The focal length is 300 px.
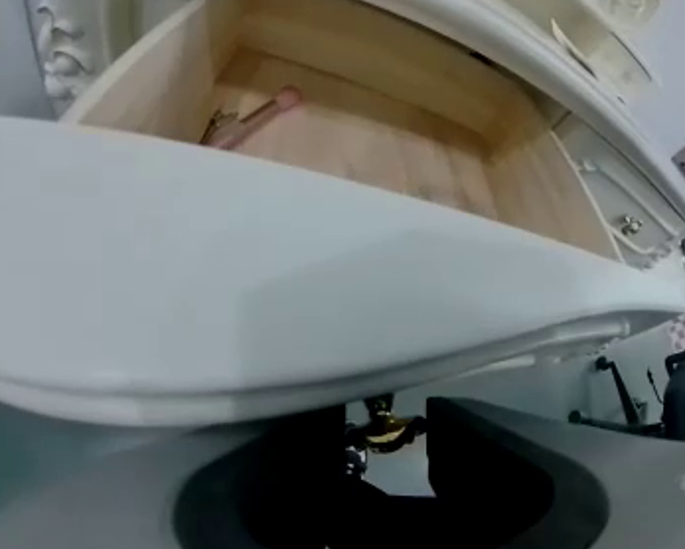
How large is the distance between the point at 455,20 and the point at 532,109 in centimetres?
15.6

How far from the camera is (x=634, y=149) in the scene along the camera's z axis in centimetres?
20.6

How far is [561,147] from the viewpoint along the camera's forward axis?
214 mm

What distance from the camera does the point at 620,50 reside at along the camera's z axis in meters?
0.311

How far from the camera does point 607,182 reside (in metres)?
0.268

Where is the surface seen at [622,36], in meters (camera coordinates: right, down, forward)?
(0.482, -0.426, 0.290)

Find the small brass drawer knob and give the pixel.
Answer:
(380, 427)

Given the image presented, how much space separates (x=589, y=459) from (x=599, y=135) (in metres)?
0.328

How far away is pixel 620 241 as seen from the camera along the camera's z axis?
33.2 centimetres

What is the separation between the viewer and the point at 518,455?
54mm

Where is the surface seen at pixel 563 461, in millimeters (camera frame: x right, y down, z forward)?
(45, 41, 47)

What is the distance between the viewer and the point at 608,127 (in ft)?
0.630

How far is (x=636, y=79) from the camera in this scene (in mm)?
341
